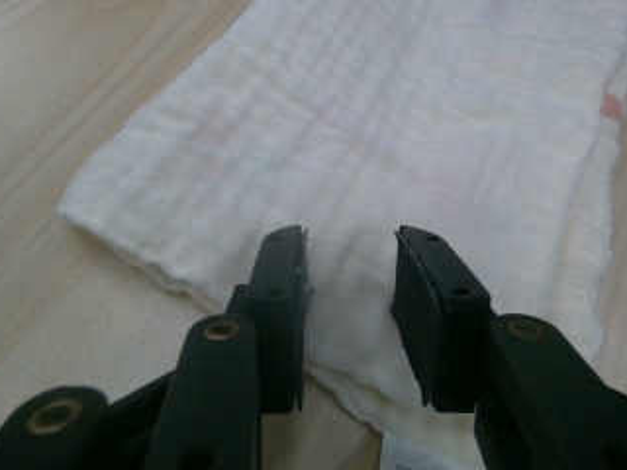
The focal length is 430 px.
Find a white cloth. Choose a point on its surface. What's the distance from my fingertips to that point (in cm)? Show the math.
Where the fingertips would meet: pixel (346, 263), depth ≈ 11.4 cm
White cloth: pixel (404, 128), depth ≈ 14.8 cm
Ahead = object depth - fingertip depth = 14.8 - 11.4 = 3.4 cm
Right of the fingertips ≈ 2.3 cm
Down from the fingertips ≈ -4.5 cm
Straight-line distance = √(ahead² + right² + down²) = √(3.4² + 2.3² + (-4.5)²) = 6.1 cm
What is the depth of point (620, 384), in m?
0.124
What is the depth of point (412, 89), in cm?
15.6
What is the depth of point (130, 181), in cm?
12.2
